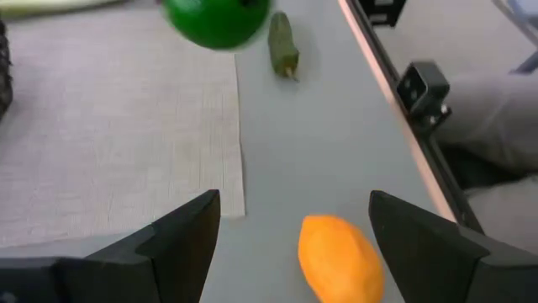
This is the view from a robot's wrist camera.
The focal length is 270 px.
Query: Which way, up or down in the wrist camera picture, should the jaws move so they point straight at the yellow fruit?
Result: Down.
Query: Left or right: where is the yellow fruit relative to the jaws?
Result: Right.
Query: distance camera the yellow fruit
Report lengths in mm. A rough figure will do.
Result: 189mm.
